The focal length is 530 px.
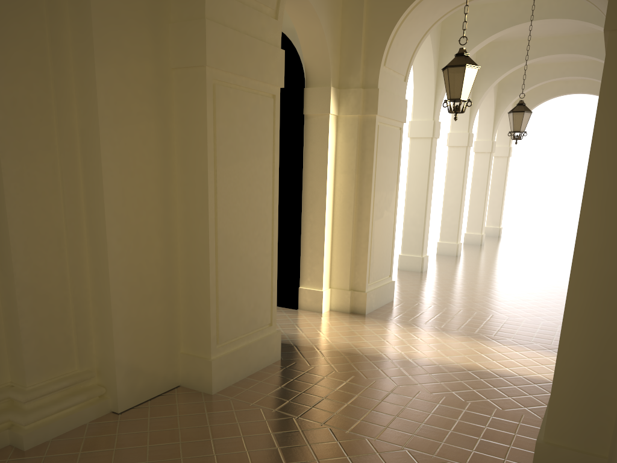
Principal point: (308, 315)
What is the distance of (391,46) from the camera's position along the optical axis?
899 cm

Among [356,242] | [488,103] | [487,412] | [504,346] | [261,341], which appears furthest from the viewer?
[488,103]

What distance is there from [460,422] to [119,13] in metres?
5.29

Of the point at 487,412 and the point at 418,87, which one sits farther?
the point at 418,87

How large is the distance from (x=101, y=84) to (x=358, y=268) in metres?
5.96

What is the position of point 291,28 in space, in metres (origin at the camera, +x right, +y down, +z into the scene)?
(-0.30, -5.22, 9.58)

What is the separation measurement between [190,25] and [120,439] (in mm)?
4178

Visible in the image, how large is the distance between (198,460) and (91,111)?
3.37 meters

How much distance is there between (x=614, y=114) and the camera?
3.76 metres

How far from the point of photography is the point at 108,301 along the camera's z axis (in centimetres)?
535

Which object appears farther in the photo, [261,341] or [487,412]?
[261,341]

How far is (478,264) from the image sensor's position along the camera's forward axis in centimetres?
1629

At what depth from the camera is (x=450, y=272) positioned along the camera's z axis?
14772mm

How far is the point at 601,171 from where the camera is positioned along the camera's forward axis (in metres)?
3.87

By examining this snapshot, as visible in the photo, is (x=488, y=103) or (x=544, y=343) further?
(x=488, y=103)

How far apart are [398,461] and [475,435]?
1.05 m

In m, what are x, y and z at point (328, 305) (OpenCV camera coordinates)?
(0.39, -0.20, 10.20)

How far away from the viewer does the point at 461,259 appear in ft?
56.7

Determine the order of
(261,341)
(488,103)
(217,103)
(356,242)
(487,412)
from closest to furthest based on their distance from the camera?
(217,103)
(487,412)
(261,341)
(356,242)
(488,103)

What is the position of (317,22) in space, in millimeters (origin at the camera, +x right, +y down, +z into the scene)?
(150, -4698, 8462)

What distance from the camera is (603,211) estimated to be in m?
3.91

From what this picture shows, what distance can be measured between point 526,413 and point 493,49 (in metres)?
14.1

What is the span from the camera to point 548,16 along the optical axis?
39.4 feet
